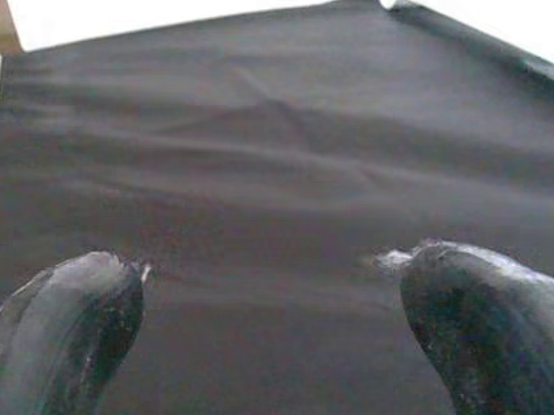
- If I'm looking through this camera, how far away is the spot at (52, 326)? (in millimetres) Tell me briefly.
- 66 mm or so.
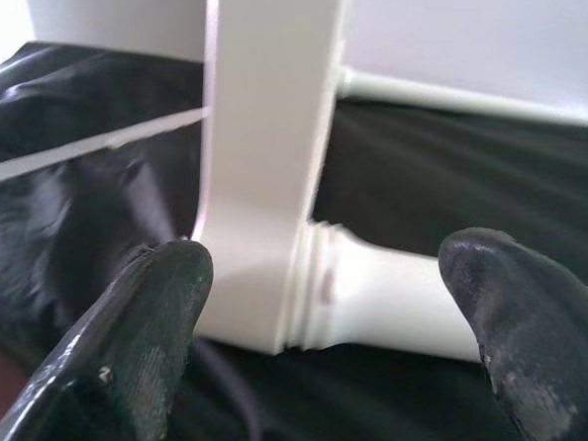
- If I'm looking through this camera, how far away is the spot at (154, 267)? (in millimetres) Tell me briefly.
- 77 mm or so.
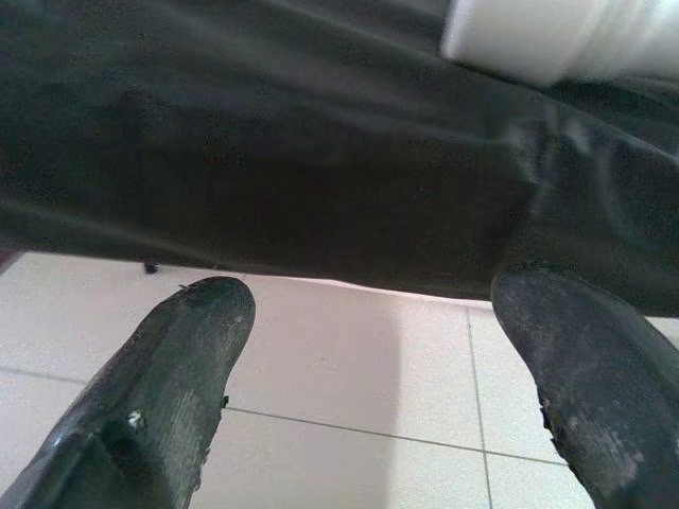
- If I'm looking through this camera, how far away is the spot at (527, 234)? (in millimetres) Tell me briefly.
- 124 mm or so.
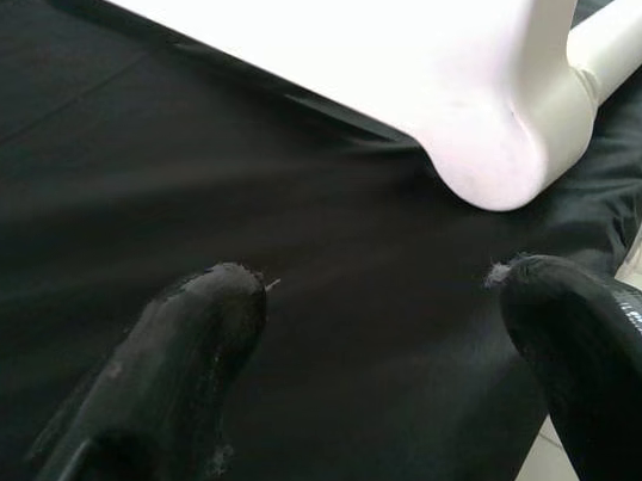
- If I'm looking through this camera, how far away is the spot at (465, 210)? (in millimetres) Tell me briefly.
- 249 mm or so.
